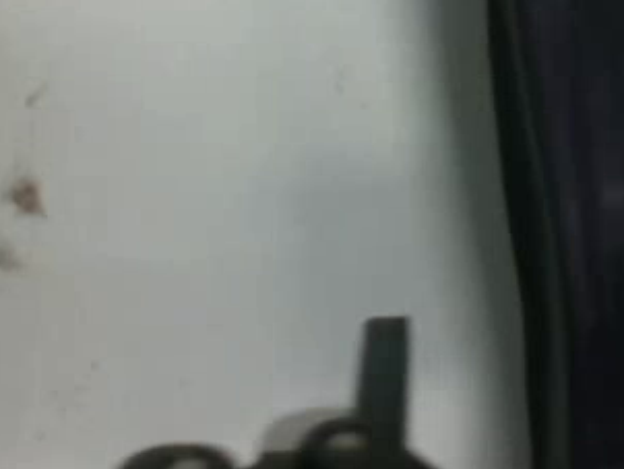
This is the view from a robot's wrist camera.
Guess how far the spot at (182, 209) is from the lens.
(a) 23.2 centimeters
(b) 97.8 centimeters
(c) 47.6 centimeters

(a)

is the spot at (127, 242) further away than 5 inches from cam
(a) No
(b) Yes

(b)

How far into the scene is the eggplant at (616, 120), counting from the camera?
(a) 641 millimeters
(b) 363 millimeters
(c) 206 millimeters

(c)

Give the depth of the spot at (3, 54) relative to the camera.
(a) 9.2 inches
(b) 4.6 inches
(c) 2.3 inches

(a)

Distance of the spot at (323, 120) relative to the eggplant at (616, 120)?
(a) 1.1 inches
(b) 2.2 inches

(b)

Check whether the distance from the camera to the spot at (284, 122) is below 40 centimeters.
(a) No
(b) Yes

(b)

